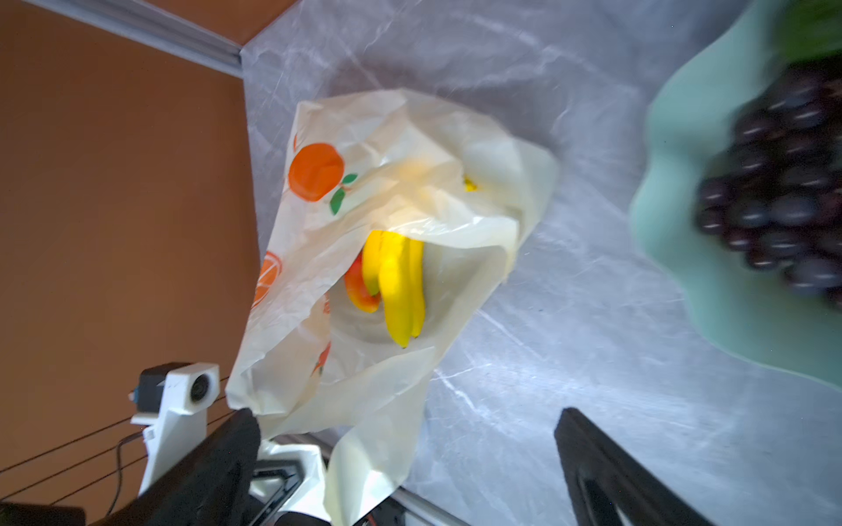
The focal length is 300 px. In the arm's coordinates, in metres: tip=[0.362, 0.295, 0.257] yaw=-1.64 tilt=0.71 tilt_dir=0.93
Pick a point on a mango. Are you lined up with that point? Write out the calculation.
Mango: at (362, 291)
Where the gripper would land if it went straight down: (557, 291)
Gap right in the image ≈ -0.225 m
Gap up in the image ≈ -0.023 m
Image right, in the arm's axes = (cos(yaw), sin(yaw)) = (cos(-1.64), sin(-1.64)) = (-0.069, -0.998)
Image up, in the arm's axes = (-sin(yaw), cos(yaw)) = (0.998, -0.069)
Move = gap right × image right + gap up × image up = -0.225 × (-0.069, -0.998) + (-0.023) × (0.998, -0.069) = (-0.007, 0.226) m
Goal = tip + move = (0.362, 0.295) + (-0.007, 0.226) = (0.355, 0.521) m
Length of the move = √((-0.007)² + 0.226²) = 0.226 m
Lined up (within 0.02 m)? 0.226 ≥ 0.02, so no
